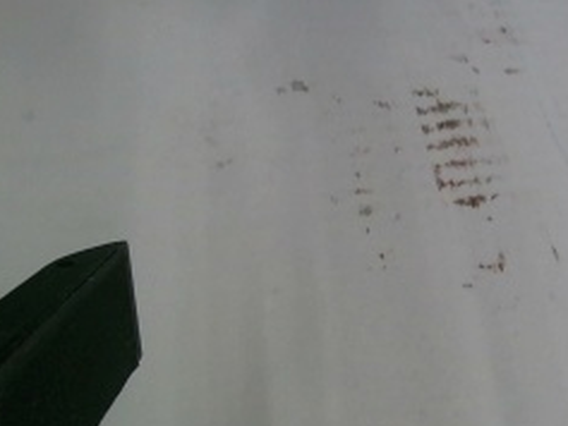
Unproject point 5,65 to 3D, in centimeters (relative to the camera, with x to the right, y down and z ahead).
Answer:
(-12.6, -6.7, 25.3)

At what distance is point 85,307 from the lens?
3.08 inches

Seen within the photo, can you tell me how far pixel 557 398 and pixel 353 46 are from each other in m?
0.202

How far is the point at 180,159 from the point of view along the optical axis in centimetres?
24.1

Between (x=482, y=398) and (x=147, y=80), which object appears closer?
(x=482, y=398)

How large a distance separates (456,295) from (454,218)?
3.9 cm

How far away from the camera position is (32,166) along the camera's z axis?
0.232 metres

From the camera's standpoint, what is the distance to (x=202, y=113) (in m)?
0.253

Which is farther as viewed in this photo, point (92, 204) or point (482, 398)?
point (92, 204)

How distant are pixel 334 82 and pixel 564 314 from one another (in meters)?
0.160

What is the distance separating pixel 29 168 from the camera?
0.759ft

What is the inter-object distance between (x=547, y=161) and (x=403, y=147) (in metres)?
0.080

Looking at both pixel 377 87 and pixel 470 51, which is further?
pixel 470 51

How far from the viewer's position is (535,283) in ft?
0.761

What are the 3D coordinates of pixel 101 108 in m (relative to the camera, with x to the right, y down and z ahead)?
(-0.082, -0.047, 0.248)

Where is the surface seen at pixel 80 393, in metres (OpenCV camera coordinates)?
(-0.029, 0.026, 0.077)

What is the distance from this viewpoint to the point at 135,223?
0.225 m

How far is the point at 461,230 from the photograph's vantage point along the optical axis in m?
0.240

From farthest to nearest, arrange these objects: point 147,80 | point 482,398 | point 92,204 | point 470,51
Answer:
1. point 470,51
2. point 147,80
3. point 92,204
4. point 482,398

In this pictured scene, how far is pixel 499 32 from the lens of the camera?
304 millimetres

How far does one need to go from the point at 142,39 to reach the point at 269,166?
9.3 cm

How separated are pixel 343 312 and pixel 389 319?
20 mm

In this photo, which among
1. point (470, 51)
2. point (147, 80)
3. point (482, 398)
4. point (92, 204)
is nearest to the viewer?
point (482, 398)
